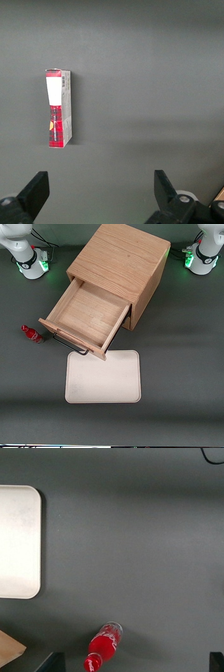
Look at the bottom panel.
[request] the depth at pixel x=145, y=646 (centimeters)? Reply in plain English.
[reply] Roughly 58.9 cm from the viewpoint.
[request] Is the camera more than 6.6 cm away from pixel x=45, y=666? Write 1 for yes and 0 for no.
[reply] 1
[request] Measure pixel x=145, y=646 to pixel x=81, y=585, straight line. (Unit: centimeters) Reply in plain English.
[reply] Somewhere around 21.8 cm.
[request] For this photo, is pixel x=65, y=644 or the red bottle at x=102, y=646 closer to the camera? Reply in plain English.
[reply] The red bottle at x=102, y=646 is closer.
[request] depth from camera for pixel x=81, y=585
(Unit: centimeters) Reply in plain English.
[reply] Roughly 61.5 cm.
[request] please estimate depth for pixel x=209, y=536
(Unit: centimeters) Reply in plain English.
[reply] Around 55.9 cm.
